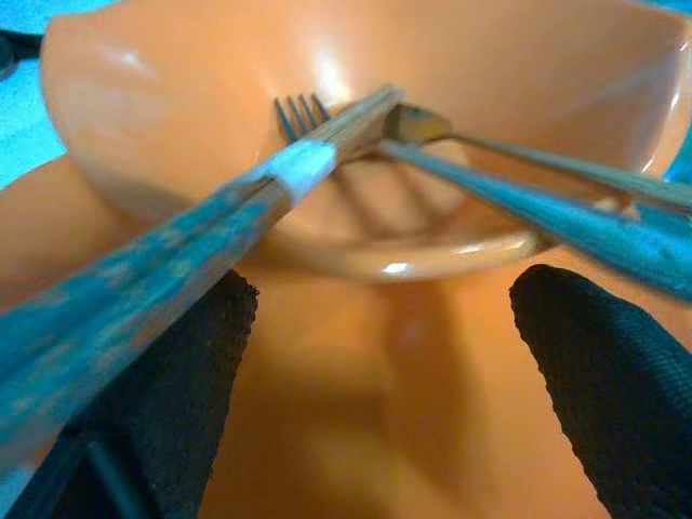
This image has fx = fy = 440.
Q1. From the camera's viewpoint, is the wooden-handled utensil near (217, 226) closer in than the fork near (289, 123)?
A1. Yes

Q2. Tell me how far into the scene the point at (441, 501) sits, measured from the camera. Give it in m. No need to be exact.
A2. I'd say 0.10 m.

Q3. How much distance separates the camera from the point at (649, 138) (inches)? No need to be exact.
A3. 4 in.

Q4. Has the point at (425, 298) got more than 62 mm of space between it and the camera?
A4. Yes

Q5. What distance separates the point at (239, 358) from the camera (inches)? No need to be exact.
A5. Estimated at 4 in.

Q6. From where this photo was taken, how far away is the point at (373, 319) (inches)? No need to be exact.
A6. Close to 5 in.

